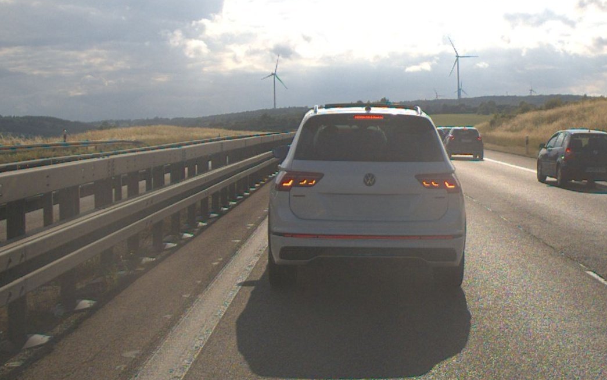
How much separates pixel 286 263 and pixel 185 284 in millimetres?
1419

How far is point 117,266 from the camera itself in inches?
383

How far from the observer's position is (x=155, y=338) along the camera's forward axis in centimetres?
685

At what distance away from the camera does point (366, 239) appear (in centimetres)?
785

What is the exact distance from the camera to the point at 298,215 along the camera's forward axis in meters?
8.01

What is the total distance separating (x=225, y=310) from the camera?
785 centimetres

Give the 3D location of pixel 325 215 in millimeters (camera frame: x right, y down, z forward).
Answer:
(186, 200, 7959)

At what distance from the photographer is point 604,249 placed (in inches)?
444

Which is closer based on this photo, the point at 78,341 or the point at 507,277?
the point at 78,341

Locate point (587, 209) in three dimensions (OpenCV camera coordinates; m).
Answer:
(5.16, 0.35, 16.82)

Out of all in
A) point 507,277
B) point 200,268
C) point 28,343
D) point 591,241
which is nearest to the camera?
point 28,343

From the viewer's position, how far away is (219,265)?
33.6ft

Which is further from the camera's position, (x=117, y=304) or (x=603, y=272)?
(x=603, y=272)

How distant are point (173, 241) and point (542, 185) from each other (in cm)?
1288

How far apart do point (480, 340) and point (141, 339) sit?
2.43 metres

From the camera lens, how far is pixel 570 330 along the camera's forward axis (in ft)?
23.0

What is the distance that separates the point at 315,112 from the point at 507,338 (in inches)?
105

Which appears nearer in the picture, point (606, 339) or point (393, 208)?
point (606, 339)

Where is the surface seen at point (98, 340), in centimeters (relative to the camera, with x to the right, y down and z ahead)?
(-146, 102, 690)

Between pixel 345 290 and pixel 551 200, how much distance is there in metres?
11.7

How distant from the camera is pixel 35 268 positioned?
20.7 ft

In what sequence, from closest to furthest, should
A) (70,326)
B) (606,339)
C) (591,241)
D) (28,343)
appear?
(606,339), (28,343), (70,326), (591,241)

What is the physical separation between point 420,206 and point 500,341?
153 centimetres
